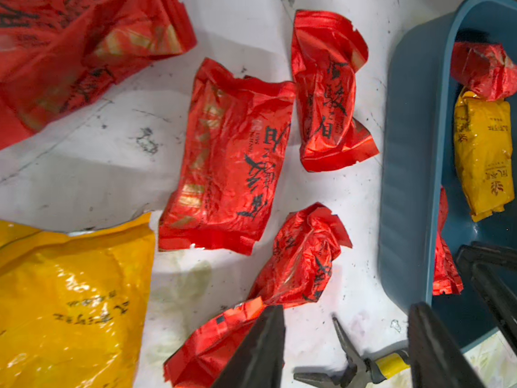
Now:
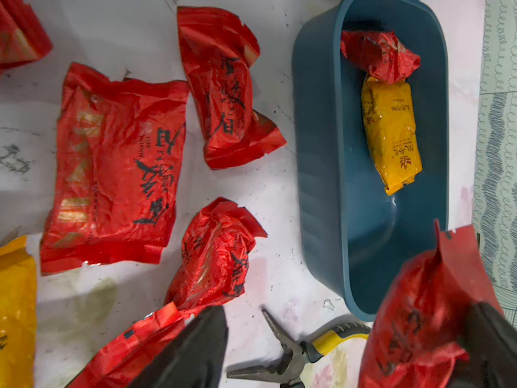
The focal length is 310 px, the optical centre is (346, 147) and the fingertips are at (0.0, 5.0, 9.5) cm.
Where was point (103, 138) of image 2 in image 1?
[221, 131]
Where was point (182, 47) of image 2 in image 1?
[294, 49]
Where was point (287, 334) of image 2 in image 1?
[353, 348]
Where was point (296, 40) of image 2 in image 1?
[396, 48]
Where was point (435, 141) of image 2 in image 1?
out of view
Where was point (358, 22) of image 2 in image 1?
[464, 32]
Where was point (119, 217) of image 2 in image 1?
[225, 207]
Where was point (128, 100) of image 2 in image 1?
[245, 97]
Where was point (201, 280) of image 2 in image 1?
[287, 281]
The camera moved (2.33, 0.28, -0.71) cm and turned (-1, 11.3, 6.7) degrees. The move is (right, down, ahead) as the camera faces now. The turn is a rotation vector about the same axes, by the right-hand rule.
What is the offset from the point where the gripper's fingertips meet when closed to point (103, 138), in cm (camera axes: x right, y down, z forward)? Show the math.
Same point in image 1: (221, 131)
Lens distortion: small
Corrected for the turn = (221, 131) rotated by (1, -11.3, -6.7) degrees = (141, 144)
Shift in x = 141 − 103 = 38 px
Pixels from centre = 141 − 346 = -205 px
Depth = (focal length × move right − pixels from centre × move ahead) ÷ shift = (310 × 2.33 − (-205) × (-0.71)) ÷ 38 = (722.3 − 145.55) ÷ 38 = 576.75 ÷ 38 = 15.2 cm
Right of the camera = (x − centre x) × depth ÷ focal length = (103 − 346) × 15.2 ÷ 310 = -11.9 cm
Down from the camera = (y − centre y) × depth ÷ focal length = (138 − 147) × 15.2 ÷ 310 = -0.4 cm
From the fingertips = (right, down, depth) − fingertips = (-11.9, -0.4, 15.2) − (0.0, 5.0, 9.5) = (-11.9, -5.4, 5.7) cm
Between the fingers? no
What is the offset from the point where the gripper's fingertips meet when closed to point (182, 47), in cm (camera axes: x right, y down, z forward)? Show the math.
Same point in image 1: (294, 49)
Lens distortion: small
Corrected for the turn = (294, 49) rotated by (1, -11.3, -6.7) degrees = (215, 48)
Shift in x = 215 − 182 = 33 px
Pixels from centre = 215 − 346 = -131 px
Depth = (focal length × move right − pixels from centre × move ahead) ÷ shift = (310 × 2.33 − (-131) × (-0.71)) ÷ 33 = (722.3 − 93.01) ÷ 33 = 629.29 ÷ 33 = 19.1 cm
Right of the camera ≈ -10.1 cm
Down from the camera ≈ -5.8 cm
From the fingertips = (right, down, depth) − fingertips = (-10.1, -5.8, 19.1) − (0.0, 5.0, 9.5) = (-10.1, -10.8, 9.6) cm
Between the fingers? no
